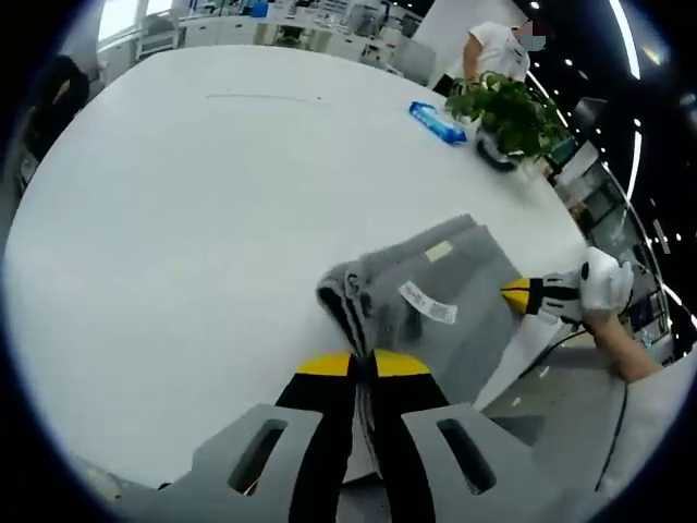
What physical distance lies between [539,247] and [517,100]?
1.356 feet

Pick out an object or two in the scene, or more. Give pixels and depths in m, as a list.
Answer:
- potted plant (512, 107): 0.436 m
- blue packet (439, 123): 0.519 m
- towel (459, 290): 0.245 m

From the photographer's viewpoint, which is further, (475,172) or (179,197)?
(475,172)

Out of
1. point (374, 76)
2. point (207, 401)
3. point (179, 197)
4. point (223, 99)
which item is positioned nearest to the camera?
point (207, 401)

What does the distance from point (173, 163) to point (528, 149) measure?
77.7cm

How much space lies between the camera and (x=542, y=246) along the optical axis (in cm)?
48.2

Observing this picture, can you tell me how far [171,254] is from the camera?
0.16 m

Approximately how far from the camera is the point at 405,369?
0.09 meters

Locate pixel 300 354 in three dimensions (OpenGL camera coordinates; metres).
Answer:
(-0.045, -0.080, -0.167)

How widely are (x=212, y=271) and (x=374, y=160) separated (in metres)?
0.28

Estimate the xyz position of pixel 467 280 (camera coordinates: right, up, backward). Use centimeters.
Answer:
(13.5, -3.3, -25.9)

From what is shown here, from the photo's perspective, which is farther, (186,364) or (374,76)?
(374,76)

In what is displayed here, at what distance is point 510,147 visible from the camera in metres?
0.48

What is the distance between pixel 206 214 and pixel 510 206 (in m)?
0.63

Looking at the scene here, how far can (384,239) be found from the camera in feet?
0.86

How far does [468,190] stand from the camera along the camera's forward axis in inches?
16.79

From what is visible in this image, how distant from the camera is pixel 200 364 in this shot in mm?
130

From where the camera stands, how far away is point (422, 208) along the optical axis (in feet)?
1.05
